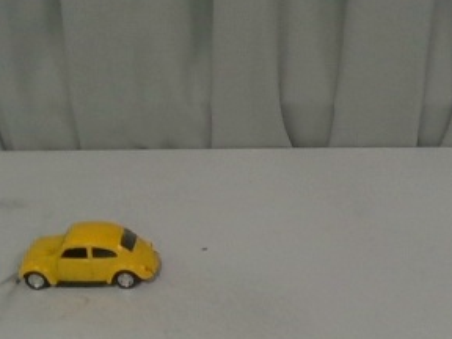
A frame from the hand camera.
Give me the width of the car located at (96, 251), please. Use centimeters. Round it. The car located at (96, 251): about 5 centimeters.
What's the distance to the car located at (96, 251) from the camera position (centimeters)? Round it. It's 50 centimeters away.
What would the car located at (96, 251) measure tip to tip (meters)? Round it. 0.11 meters or so.
